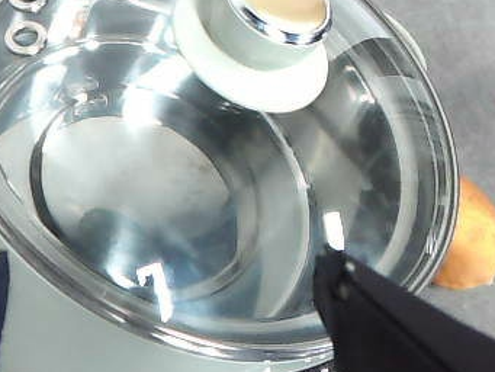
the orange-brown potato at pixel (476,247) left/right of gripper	right
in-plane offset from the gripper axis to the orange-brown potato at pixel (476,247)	right: 19.6 cm, down: 13.9 cm
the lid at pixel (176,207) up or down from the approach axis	down
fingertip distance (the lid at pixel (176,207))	26.0 cm
